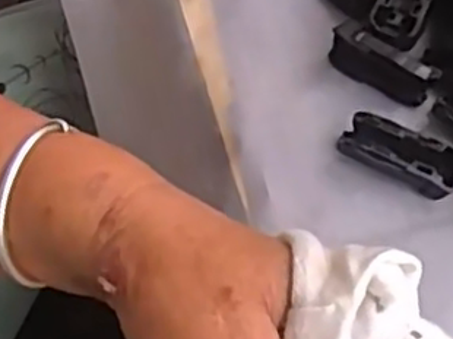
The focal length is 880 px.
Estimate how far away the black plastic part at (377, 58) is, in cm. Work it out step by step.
Edge pixels: (332, 35), (429, 93)
Real size ~ 4.9 cm
Size in the image = sqrt((429 - 332)**2 + (93 - 35)**2) = 113 px
Distance from the camera = focal length * real size / size in the image = 880 * 4.9 / 113 = 38.2 cm
